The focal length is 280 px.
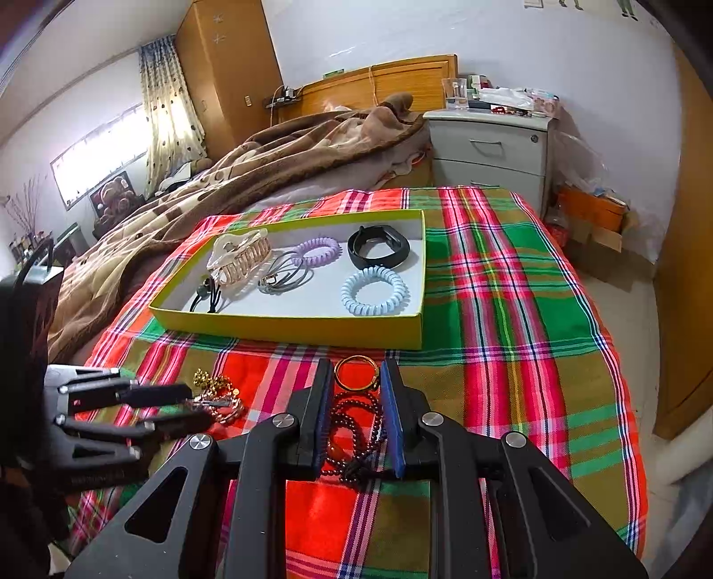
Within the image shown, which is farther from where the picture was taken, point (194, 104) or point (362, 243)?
point (194, 104)

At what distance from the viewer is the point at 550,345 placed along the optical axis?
6.06 inches

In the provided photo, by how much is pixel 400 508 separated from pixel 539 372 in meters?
0.12

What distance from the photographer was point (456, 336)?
0.18 metres

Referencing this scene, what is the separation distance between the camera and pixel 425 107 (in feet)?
3.35

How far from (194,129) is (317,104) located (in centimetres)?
134.2

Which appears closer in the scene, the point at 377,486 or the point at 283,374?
the point at 377,486

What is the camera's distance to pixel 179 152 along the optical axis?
191.6cm

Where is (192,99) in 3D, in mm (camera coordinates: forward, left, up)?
(1684, 1486, 1826)

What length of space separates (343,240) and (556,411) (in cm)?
26.3

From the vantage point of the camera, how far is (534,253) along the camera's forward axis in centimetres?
22.2

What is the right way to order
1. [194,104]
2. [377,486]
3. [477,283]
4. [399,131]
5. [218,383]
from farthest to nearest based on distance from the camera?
[194,104], [399,131], [477,283], [218,383], [377,486]

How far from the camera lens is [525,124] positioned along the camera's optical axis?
20.98 inches

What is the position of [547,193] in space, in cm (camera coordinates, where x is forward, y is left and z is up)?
(68.2, -62.3, 34.1)

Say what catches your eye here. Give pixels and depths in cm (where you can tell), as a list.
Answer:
- black band (379,245)
- gold bangle (357,374)
- purple coil (319,250): 30.4 cm
- brown blanket (268,156): 98.9 cm
- yellow-green tray (290,328): 19.0 cm
- nightstand (490,152): 66.6 cm

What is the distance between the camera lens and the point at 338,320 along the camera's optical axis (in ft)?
0.57

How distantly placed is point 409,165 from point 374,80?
75.8 cm

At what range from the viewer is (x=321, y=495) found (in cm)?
12.0
